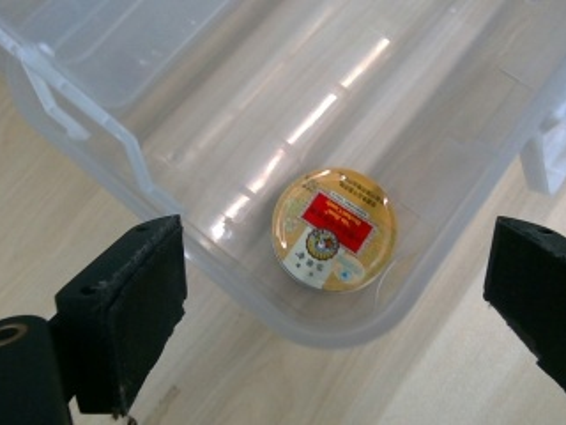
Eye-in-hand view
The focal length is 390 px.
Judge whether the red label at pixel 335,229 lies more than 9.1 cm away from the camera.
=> yes
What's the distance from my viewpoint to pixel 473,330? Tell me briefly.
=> The camera is 21.6 cm from pixel 473,330.
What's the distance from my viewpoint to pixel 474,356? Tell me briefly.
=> About 21.2 cm.
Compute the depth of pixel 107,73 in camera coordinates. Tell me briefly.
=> Somewhere near 27.6 cm.
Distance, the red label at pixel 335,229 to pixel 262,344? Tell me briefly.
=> Best guess: 7.9 cm.
